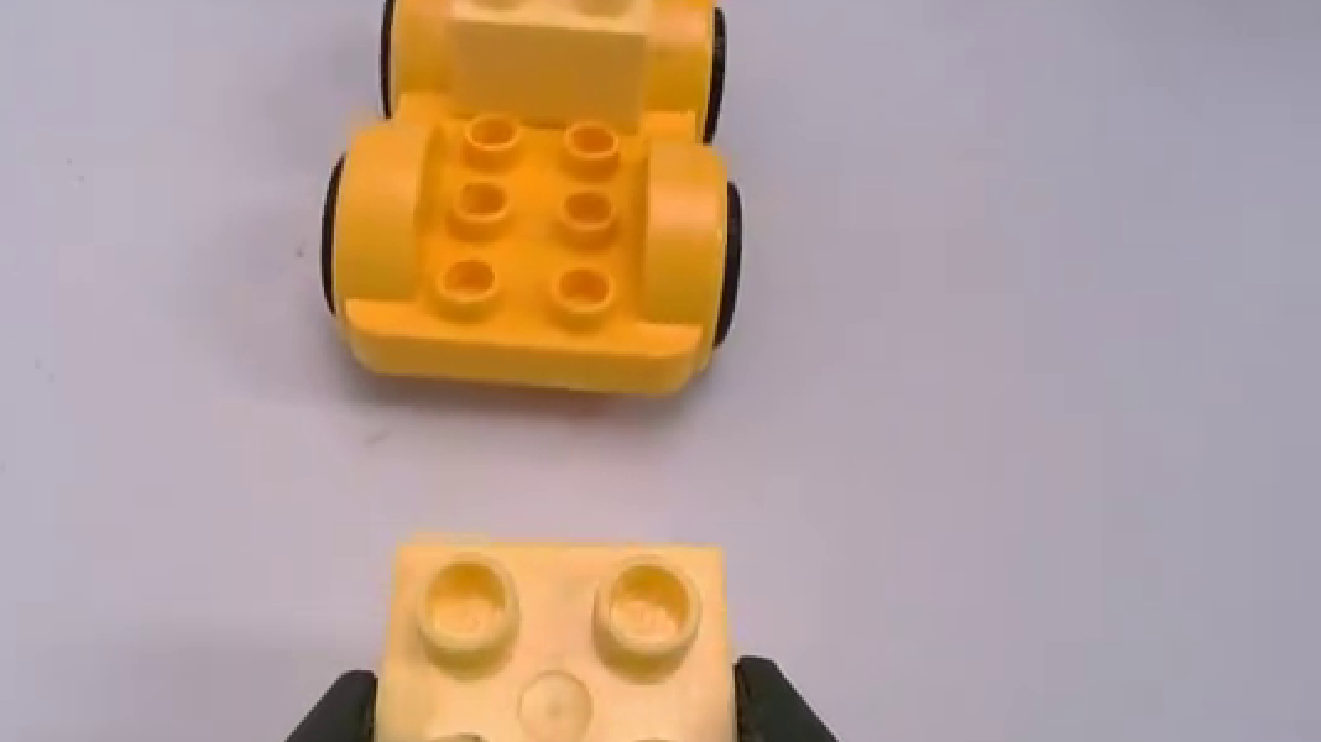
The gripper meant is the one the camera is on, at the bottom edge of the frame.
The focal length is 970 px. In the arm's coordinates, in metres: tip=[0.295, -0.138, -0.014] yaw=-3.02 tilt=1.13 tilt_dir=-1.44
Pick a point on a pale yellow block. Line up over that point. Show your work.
Pale yellow block: at (550, 55)
Spot straight below the gripper: (555, 723)
Gap right in the image ≈ -0.001 m
Gap up in the image ≈ 0.102 m
Image right, in the arm's axes = (cos(yaw), sin(yaw)) = (cos(-3.02), sin(-3.02)) = (-0.993, -0.121)
Image up, in the arm's axes = (-sin(yaw), cos(yaw)) = (0.121, -0.993)
Move = gap right * image right + gap up * image up = -0.001 * (-0.993, -0.121) + 0.102 * (0.121, -0.993) = (0.013, -0.101) m
Target = tip + move = (0.295, -0.138) + (0.013, -0.101) = (0.308, -0.239) m
Length of the move = sqrt(0.013^2 + (-0.101)^2) = 0.102 m
Lined up already (within 0.02 m)? 0.102 >= 0.02, so no
